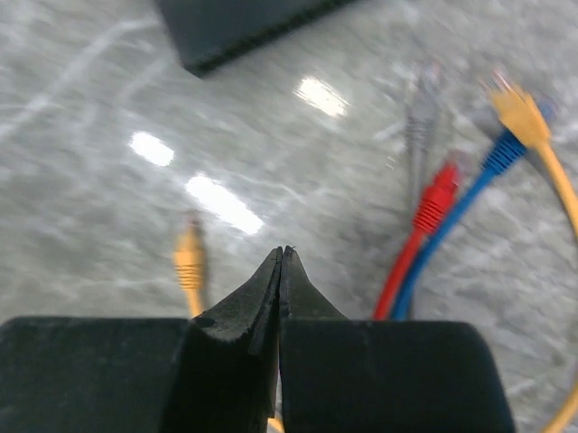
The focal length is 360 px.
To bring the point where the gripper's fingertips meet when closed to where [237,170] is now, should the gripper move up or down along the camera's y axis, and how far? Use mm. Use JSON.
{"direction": "up", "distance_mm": 43}

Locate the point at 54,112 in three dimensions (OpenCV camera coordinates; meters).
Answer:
(-0.141, -0.060, 0.206)

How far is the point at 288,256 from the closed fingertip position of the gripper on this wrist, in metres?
0.017

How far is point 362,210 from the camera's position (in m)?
0.192

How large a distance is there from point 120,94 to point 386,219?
164 mm

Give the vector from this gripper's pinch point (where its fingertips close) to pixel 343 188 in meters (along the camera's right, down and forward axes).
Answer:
(0.031, -0.032, 0.042)

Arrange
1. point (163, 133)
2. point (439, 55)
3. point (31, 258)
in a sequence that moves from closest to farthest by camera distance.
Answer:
point (439, 55), point (163, 133), point (31, 258)

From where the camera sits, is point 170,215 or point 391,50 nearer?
point 391,50

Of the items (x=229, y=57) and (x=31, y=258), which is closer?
(x=229, y=57)

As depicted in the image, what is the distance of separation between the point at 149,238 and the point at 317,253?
0.099 meters

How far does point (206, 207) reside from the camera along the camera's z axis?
202 millimetres

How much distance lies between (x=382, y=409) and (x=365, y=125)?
0.563 ft

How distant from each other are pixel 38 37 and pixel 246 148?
0.447 feet

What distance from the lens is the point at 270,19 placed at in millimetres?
162

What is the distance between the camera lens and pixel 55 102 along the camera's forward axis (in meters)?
0.205

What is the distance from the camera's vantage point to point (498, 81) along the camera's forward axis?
0.176 metres

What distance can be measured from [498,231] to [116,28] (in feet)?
0.769

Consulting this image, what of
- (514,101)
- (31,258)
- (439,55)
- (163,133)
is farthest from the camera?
(31,258)

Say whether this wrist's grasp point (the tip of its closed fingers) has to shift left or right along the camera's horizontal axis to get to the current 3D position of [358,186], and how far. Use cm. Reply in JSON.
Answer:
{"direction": "right", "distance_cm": 3.9}

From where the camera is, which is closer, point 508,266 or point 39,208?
point 508,266

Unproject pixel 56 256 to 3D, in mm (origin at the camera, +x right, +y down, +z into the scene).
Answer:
(-148, 26, 218)

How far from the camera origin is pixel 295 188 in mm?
195

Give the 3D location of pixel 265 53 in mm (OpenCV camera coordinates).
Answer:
(-16, -85, 187)

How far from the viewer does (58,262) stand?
0.716ft

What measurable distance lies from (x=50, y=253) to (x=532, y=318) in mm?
282

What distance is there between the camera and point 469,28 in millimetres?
174

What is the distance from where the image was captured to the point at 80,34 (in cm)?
19.8
